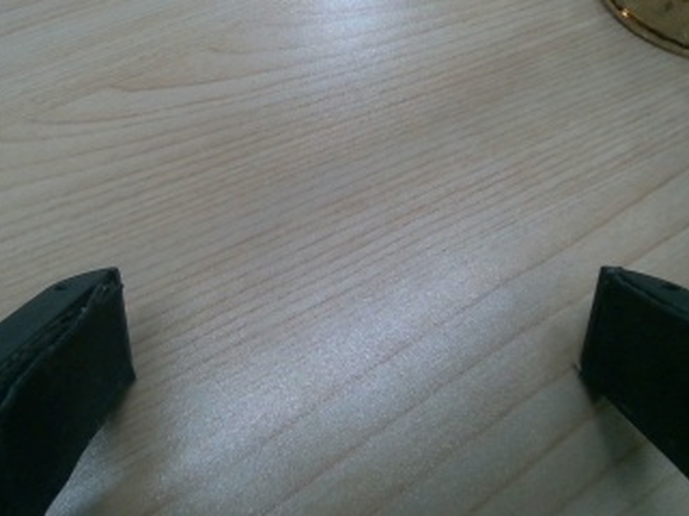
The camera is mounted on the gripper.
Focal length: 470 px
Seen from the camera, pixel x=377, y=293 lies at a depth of 10.8 cm.
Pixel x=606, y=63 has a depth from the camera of 14.6 cm.
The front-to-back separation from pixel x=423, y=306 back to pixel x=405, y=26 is 3.8 cm.
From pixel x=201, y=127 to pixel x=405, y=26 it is 7.2 cm.
